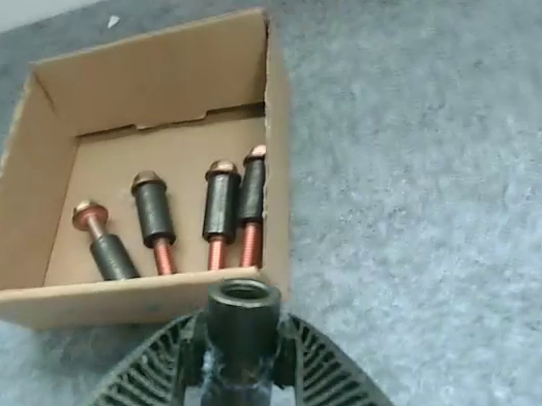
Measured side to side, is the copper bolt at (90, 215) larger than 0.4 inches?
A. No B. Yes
B. Yes
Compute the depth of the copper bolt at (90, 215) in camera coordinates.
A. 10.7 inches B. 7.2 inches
A. 10.7 inches
